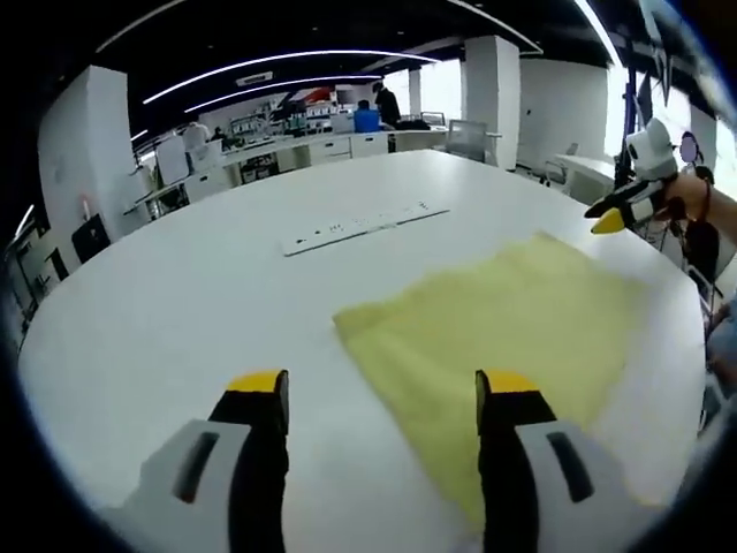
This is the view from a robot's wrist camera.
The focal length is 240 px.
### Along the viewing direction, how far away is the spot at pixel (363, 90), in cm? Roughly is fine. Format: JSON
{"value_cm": 519}

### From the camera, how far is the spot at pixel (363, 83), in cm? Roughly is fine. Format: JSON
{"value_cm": 532}

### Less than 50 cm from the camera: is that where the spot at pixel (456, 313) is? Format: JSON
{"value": true}

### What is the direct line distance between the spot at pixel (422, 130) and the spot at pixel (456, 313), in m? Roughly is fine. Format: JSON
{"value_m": 2.78}

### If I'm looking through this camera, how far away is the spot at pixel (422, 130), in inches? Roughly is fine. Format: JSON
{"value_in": 95}

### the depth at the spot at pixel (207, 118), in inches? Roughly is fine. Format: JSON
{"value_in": 163}

